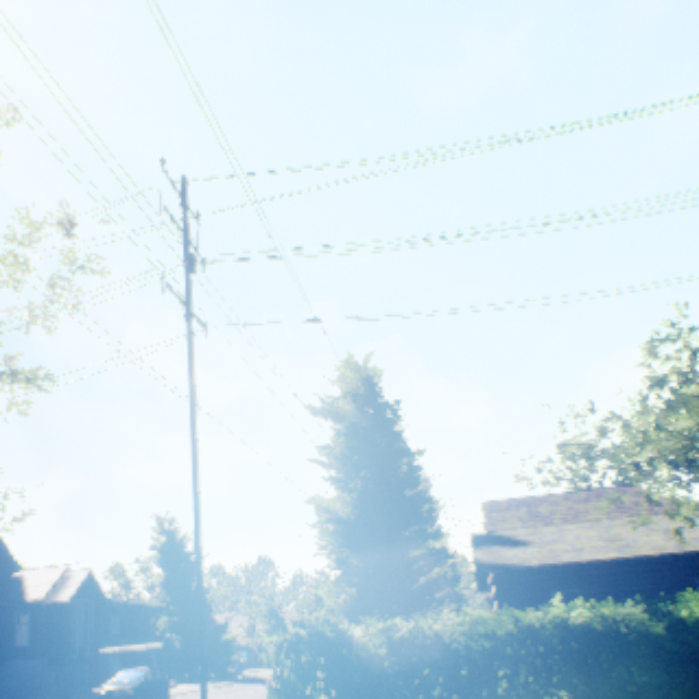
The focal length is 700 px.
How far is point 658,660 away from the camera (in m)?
12.3

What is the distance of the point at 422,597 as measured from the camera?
88.3 ft

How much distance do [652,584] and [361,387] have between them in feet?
45.5

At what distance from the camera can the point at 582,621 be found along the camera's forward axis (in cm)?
1281

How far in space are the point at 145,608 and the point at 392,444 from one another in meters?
49.1

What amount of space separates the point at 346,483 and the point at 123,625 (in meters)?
49.0

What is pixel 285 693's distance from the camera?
13041 millimetres

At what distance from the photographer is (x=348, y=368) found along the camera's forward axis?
22.6 metres

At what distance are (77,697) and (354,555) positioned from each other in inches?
948

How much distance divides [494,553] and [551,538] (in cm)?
301

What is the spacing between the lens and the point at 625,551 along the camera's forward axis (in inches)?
1025

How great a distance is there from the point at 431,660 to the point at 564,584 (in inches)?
615

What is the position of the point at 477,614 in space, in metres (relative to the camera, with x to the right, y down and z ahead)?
(2.62, 5.57, 14.09)

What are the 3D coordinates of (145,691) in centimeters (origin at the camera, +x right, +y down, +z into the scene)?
(-952, 1596, 2956)

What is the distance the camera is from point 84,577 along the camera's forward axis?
4029cm

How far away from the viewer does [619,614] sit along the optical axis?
12.7 metres

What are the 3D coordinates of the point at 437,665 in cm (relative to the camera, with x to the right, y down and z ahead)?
(169, 609, 1279)

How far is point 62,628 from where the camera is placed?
38.0 metres
